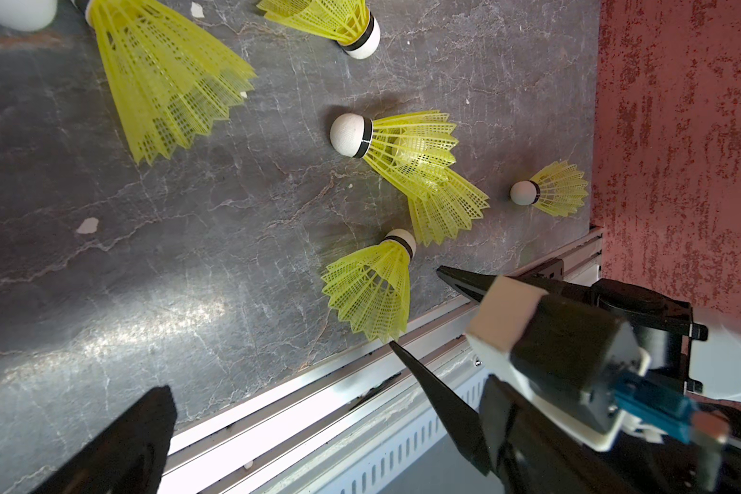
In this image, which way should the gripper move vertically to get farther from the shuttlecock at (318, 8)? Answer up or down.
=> down
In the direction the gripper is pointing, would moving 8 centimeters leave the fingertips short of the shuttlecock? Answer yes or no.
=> yes
